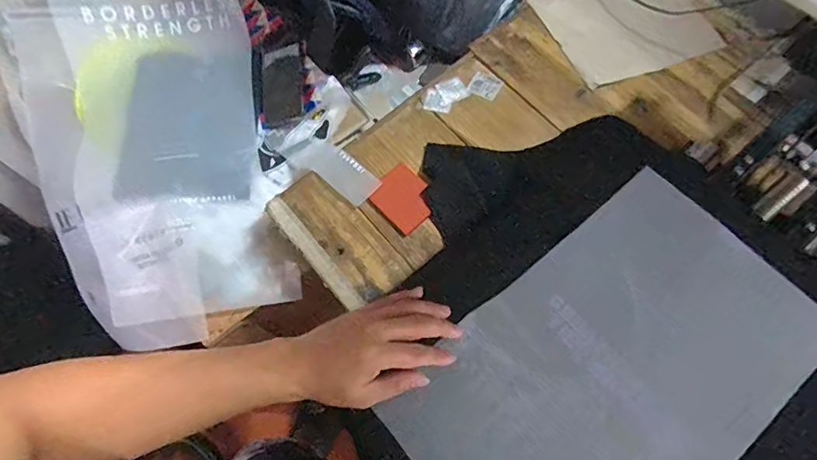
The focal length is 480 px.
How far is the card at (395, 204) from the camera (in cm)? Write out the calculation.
Opposite edges: (381, 178), (424, 222)
True size ≈ 8.9 cm
Apparent size = √((424 - 381)² + (222 - 178)²) = 62 px
Depth = focal length · true size / apparent size = 480 · 8.9 / 62 = 68.9 cm
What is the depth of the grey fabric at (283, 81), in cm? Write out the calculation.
Opposite edges: (282, 47), (282, 126)
True size ≈ 13.4 cm
Apparent size = 126 - 47 = 79 px
Depth = focal length · true size / apparent size = 480 · 13.4 / 79 = 81.4 cm
